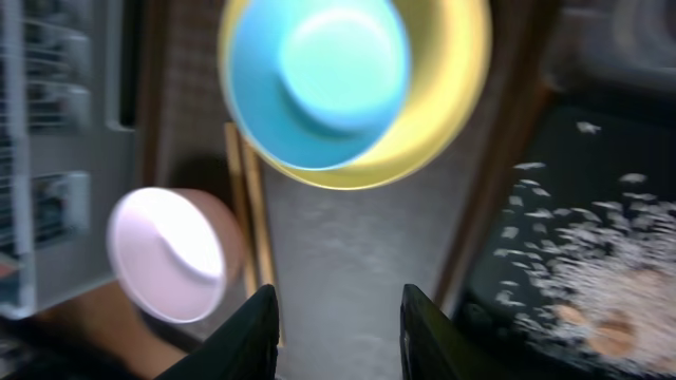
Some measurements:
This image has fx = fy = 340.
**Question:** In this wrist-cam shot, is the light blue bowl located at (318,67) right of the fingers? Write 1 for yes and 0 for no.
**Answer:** 0

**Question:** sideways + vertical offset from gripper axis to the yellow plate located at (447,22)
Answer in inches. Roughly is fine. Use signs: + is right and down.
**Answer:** +3, -3

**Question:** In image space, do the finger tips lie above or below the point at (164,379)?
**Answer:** above

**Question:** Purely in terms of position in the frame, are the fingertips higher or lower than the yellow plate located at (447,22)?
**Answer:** lower

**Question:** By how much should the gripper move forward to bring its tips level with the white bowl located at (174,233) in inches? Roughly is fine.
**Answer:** 8

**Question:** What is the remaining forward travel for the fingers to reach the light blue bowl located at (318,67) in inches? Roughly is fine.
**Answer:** 8

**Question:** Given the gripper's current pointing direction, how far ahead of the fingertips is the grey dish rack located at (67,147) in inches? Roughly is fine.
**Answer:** 7

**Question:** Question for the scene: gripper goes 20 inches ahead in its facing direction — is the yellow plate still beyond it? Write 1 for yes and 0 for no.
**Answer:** 0

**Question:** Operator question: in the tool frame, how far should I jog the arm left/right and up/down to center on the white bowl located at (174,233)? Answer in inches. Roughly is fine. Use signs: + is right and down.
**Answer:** -6, +4

